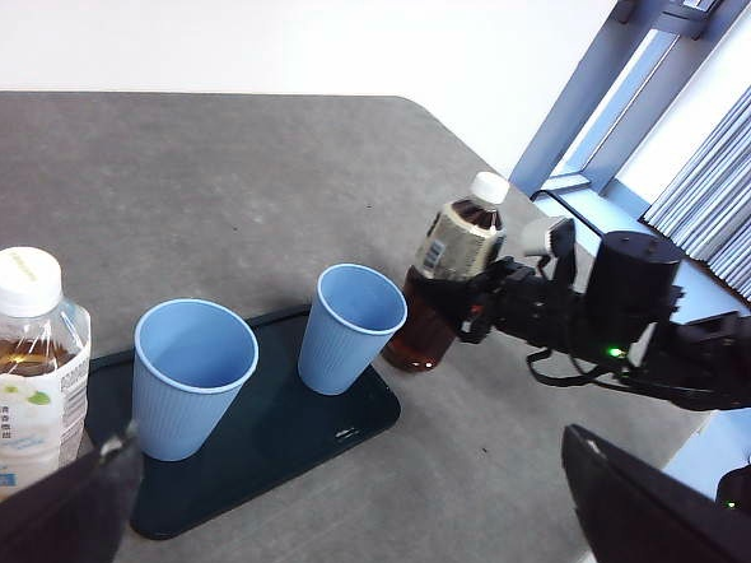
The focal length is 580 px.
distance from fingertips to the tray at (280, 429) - 391 millimetres.
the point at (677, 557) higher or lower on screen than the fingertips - Lower.
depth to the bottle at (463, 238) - 497 millimetres.
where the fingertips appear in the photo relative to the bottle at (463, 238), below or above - Below.
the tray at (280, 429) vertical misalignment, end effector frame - 205 millimetres down.
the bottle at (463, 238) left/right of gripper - Right.
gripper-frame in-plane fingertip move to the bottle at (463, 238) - 94 millimetres right; 48 millimetres down.
